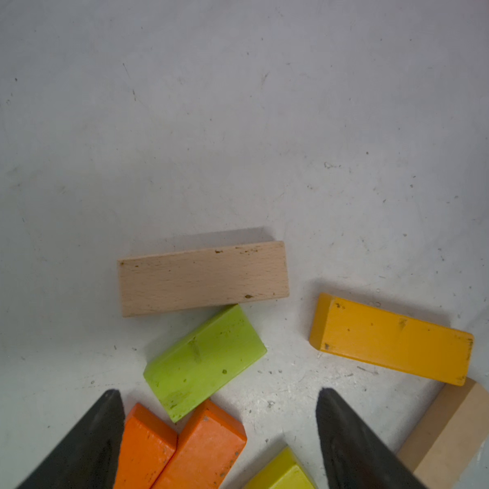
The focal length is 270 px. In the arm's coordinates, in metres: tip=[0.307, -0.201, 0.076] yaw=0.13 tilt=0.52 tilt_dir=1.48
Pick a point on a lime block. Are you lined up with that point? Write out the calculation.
Lime block: pixel (203, 362)
Where the gripper would land: (201, 352)
Offset right in the picture ≈ 0.001 m
Offset up in the picture ≈ -0.005 m
Picture right, in the arm's axes = (cos(yaw), sin(yaw)) = (cos(0.13), sin(0.13)) = (0.992, 0.130)
Picture up, in the arm's axes = (-sin(yaw), cos(yaw)) = (-0.130, 0.992)
Move = offset right * picture right + offset up * picture up = 0.001 * (0.992, 0.130) + (-0.005) * (-0.130, 0.992) = (0.002, -0.005) m
Goal = tip + move = (0.307, -0.201) + (0.002, -0.005) = (0.309, -0.206) m
Length of the move = sqrt(0.002^2 + (-0.005)^2) = 0.005 m
Lined up (within 0.02 m)? 0.005 < 0.02, so yes
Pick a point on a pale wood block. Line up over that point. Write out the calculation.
Pale wood block: pixel (201, 277)
Where the gripper would land: (201, 352)
Offset right in the picture ≈ 0.001 m
Offset up in the picture ≈ 0.036 m
Picture right, in the arm's axes = (cos(yaw), sin(yaw)) = (cos(0.13), sin(0.13)) = (0.992, 0.130)
Picture up, in the arm's axes = (-sin(yaw), cos(yaw)) = (-0.130, 0.992)
Move = offset right * picture right + offset up * picture up = 0.001 * (0.992, 0.130) + 0.036 * (-0.130, 0.992) = (-0.004, 0.036) m
Goal = tip + move = (0.307, -0.201) + (-0.004, 0.036) = (0.303, -0.165) m
Length of the move = sqrt((-0.004)^2 + 0.036^2) = 0.036 m
Lined up already (within 0.02 m)? 0.036 >= 0.02, so no
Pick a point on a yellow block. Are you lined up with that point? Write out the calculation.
Yellow block: pixel (282, 471)
Where the gripper would land: (201, 352)
Offset right in the picture ≈ 0.044 m
Offset up in the picture ≈ -0.063 m
Picture right, in the arm's axes = (cos(yaw), sin(yaw)) = (cos(0.13), sin(0.13)) = (0.992, 0.130)
Picture up, in the arm's axes = (-sin(yaw), cos(yaw)) = (-0.130, 0.992)
Move = offset right * picture right + offset up * picture up = 0.044 * (0.992, 0.130) + (-0.063) * (-0.130, 0.992) = (0.052, -0.057) m
Goal = tip + move = (0.307, -0.201) + (0.052, -0.057) = (0.359, -0.258) m
Length of the move = sqrt(0.052^2 + (-0.057)^2) = 0.077 m
Lined up (within 0.02 m)? 0.077 >= 0.02, so no
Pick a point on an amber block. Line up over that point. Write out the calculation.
Amber block: pixel (390, 339)
Where the gripper would land: (201, 352)
Offset right in the picture ≈ 0.105 m
Offset up in the picture ≈ 0.003 m
Picture right, in the arm's axes = (cos(yaw), sin(yaw)) = (cos(0.13), sin(0.13)) = (0.992, 0.130)
Picture up, in the arm's axes = (-sin(yaw), cos(yaw)) = (-0.130, 0.992)
Move = offset right * picture right + offset up * picture up = 0.105 * (0.992, 0.130) + 0.003 * (-0.130, 0.992) = (0.104, 0.017) m
Goal = tip + move = (0.307, -0.201) + (0.104, 0.017) = (0.411, -0.184) m
Length of the move = sqrt(0.104^2 + 0.017^2) = 0.105 m
Lined up already (within 0.02 m)? 0.105 >= 0.02, so no
